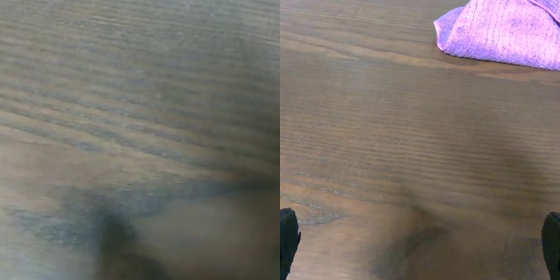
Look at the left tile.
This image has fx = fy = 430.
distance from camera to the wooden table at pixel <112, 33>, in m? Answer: 0.235 meters
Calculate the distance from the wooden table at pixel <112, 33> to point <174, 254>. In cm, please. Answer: 12.3 centimeters
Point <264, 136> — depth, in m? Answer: 0.207 meters
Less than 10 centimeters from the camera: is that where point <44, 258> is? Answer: nope
